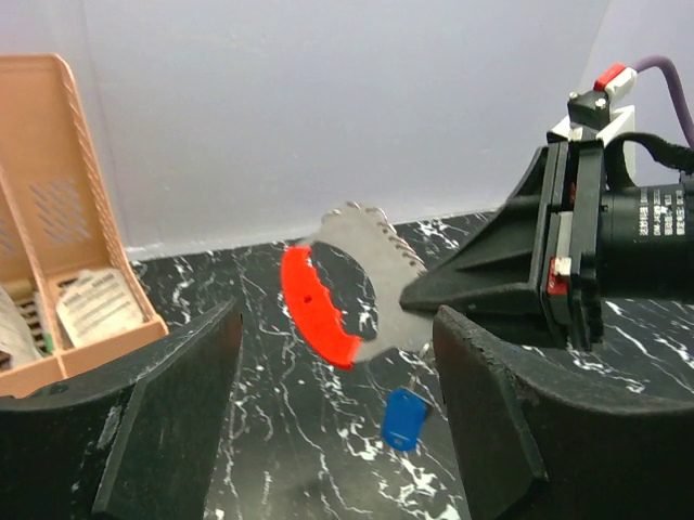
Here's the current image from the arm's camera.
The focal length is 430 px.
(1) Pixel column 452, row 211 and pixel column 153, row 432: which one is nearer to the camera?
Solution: Pixel column 153, row 432.
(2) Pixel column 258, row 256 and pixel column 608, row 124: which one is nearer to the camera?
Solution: Pixel column 608, row 124.
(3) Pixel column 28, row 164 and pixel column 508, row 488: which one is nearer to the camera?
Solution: Pixel column 508, row 488.
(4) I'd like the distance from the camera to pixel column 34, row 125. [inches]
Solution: 18.2 inches.
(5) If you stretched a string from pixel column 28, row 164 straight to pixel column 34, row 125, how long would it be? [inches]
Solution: 1.8 inches.
